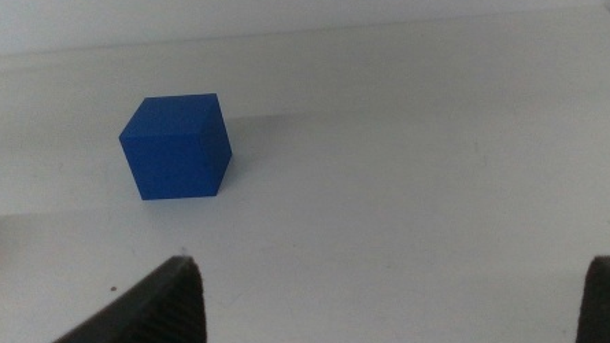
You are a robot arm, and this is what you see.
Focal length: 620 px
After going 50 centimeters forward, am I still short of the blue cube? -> No
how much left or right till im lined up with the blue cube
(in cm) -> Left: 12.3 centimeters
